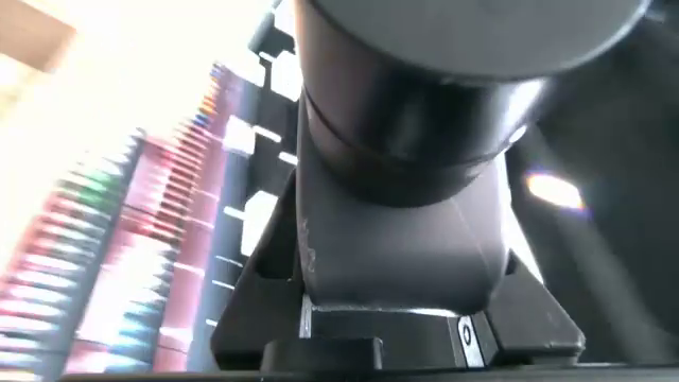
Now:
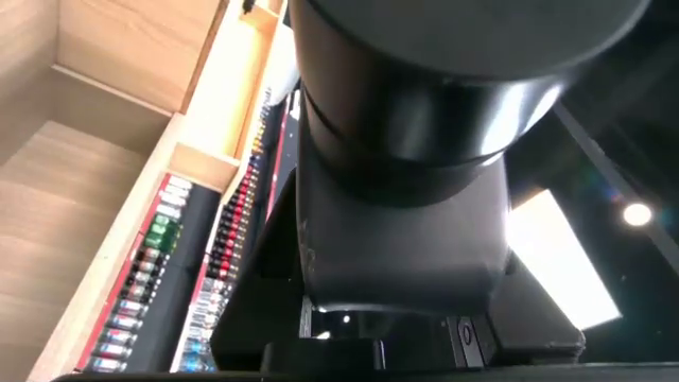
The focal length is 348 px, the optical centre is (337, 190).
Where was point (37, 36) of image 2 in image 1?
out of view
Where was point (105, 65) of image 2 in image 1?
out of view
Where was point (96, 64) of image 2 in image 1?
out of view
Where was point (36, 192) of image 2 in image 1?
out of view
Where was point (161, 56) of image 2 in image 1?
out of view
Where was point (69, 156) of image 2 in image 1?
out of view
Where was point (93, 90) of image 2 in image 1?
out of view
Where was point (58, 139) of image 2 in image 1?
out of view
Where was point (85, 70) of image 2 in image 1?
out of view
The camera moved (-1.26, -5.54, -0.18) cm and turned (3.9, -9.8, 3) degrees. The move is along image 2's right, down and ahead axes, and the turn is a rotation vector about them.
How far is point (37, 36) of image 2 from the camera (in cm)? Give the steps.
In image 1: out of view, so can't triangulate
Estimated depth: about 53.6 cm
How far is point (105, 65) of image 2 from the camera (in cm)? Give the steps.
In image 1: out of view, so can't triangulate
Estimated depth: about 68.4 cm
